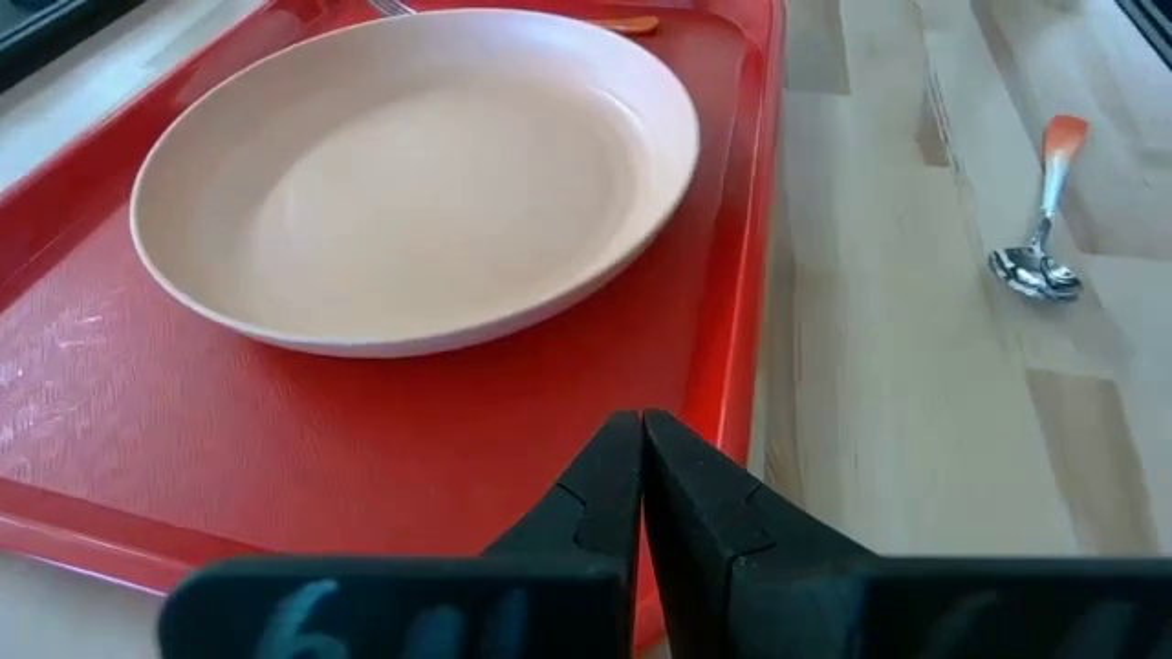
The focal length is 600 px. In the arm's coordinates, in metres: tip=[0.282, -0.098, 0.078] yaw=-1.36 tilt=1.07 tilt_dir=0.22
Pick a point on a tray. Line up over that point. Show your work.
Tray: at (206, 447)
Where the gripper would land: (632, 596)
Offset right in the image: about -0.149 m
Offset up in the image: about 0.050 m
Image right, in the arm's axes = (cos(yaw), sin(yaw)) = (cos(-1.36), sin(-1.36)) = (0.209, -0.978)
Image up, in the arm's axes = (-sin(yaw), cos(yaw)) = (0.978, 0.209)
Move = offset right * image right + offset up * image up = -0.149 * (0.209, -0.978) + 0.050 * (0.978, 0.209) = (0.018, 0.156) m
Target = tip + move = (0.282, -0.098) + (0.018, 0.156) = (0.300, 0.058) m
Length of the move = sqrt(0.018^2 + 0.156^2) = 0.157 m
Lined up before the move (within 0.02 m)? 0.157 >= 0.02, so no
